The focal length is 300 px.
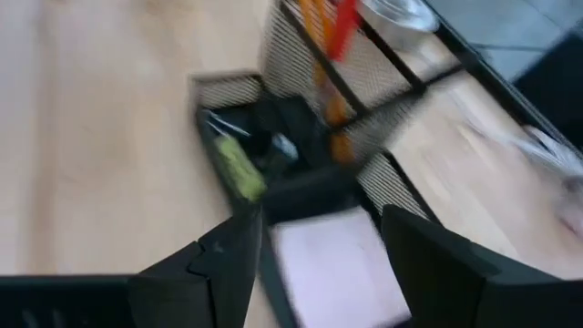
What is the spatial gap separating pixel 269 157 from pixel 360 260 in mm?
94

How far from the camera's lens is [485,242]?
25.3 cm

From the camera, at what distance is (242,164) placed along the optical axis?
0.203m

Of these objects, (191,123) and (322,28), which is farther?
(191,123)

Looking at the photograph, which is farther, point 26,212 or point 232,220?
point 26,212

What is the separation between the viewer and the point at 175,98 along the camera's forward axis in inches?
9.49

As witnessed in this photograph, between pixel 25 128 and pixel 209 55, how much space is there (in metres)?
0.156

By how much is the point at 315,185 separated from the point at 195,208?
0.267 ft

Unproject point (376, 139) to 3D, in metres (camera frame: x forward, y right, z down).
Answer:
(0.191, 0.054, -0.017)

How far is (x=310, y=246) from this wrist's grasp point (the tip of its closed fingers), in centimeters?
9.2

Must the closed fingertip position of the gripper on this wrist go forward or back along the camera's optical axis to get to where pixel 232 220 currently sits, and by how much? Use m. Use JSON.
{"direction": "back", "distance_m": 0.020}

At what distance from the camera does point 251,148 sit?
21.2 cm

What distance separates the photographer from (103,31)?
26.0 cm

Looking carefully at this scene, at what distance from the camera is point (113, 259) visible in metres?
0.165

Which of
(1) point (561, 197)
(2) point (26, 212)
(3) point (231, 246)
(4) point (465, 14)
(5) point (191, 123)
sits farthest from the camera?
(4) point (465, 14)

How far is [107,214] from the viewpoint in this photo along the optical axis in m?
0.177

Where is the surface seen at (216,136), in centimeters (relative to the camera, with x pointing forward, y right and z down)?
(21.8, -5.7, -2.2)

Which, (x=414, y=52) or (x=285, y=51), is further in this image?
(x=414, y=52)

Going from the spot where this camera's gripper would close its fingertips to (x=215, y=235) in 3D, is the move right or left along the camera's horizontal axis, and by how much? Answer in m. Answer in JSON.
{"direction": "left", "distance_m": 0.031}

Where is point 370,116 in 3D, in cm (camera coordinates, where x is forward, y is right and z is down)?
(14.4, 3.8, -2.4)

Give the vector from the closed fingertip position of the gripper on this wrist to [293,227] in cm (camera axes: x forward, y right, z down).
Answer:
(8.5, -1.0, 2.2)

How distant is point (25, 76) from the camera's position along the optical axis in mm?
212

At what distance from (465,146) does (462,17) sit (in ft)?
10.951

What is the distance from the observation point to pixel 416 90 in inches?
6.18

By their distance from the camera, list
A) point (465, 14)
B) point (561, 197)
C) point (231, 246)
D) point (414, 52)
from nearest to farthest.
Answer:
point (231, 246) < point (561, 197) < point (414, 52) < point (465, 14)

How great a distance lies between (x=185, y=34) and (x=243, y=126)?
13.1 centimetres

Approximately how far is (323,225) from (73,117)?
192 mm
